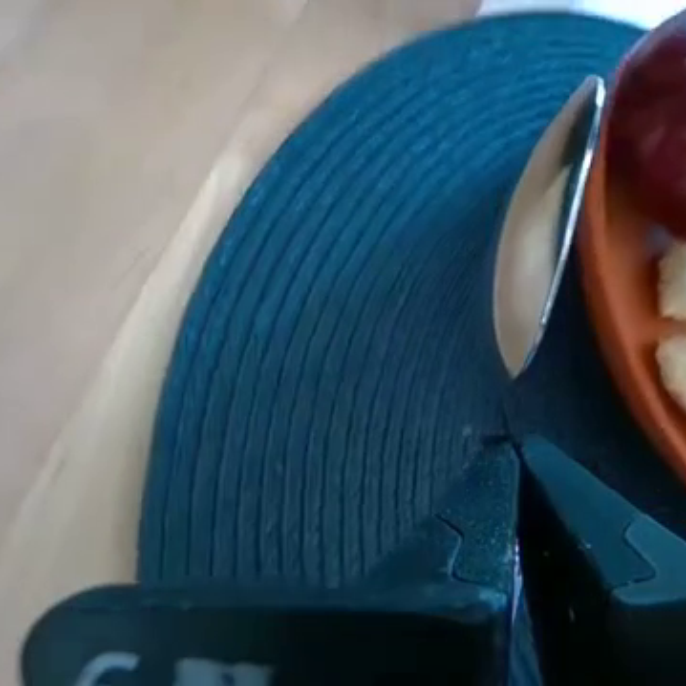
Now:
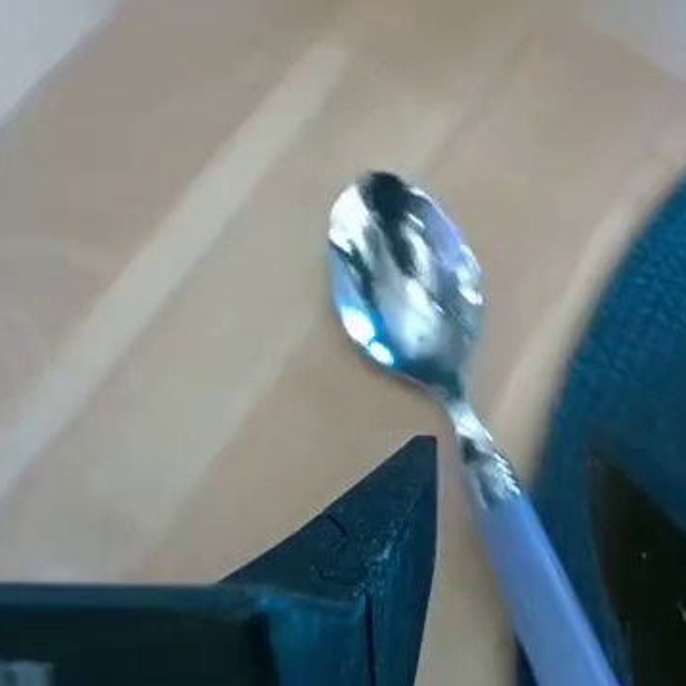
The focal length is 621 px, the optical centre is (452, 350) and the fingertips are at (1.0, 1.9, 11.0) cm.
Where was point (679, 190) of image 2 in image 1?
[296, 138]
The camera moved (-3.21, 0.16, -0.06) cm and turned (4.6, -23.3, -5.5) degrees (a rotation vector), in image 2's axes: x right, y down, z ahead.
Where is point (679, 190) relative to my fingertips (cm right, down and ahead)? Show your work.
Same point in image 1: (296, 138)
Lens distortion: small
Without the rotation = (296, 138) rotated by (-4.6, 23.3, 5.5) degrees = (571, 193)
Parallax in x = 571 − 679 = -108 px
Pixels from centre = 571 − 452 = 119 px
Depth = (focal length × move right − pixels from centre × move ahead) / parallax = (621 × (-3.21) − 119 × (-0.06)) / (-108) = (-1993.41 − (-7.14)) / (-108) = -1986.27 / (-108) = 18.4 cm
Right of the camera = (x − centre x) × depth / focal length = (679 − 452) × 18.4 / 621 = 6.7 cm
Down from the camera = (y − centre y) × depth / focal length = (190 − 350) × 18.4 / 621 = -4.7 cm
Offset = (right, down, depth) − fingertips = (6.7, -4.7, 18.4) − (1.0, 1.9, 11.0) = (5.7, -6.6, 7.4) cm
Would closing now pinch that exact spot? no
